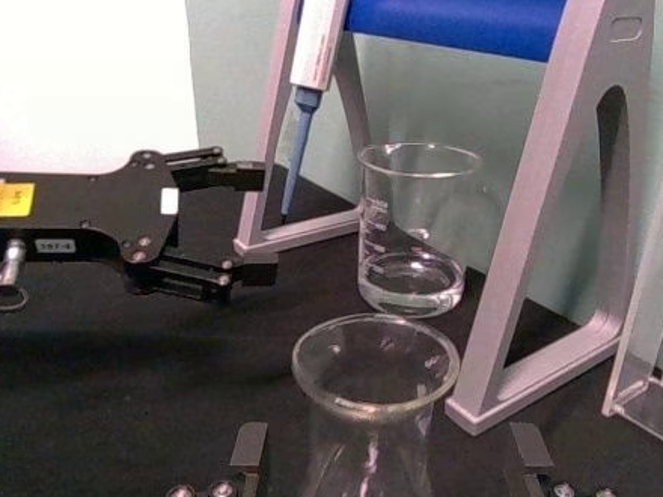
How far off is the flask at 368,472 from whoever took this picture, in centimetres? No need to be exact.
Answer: Looks like 15 centimetres.
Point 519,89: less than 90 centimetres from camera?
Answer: Yes.
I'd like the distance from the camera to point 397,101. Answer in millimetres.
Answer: 573 millimetres.
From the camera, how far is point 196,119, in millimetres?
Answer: Close to 1032 millimetres.
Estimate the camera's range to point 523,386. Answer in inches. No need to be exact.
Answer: Somewhere near 14 inches.
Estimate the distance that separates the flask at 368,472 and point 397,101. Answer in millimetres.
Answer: Looks like 468 millimetres.
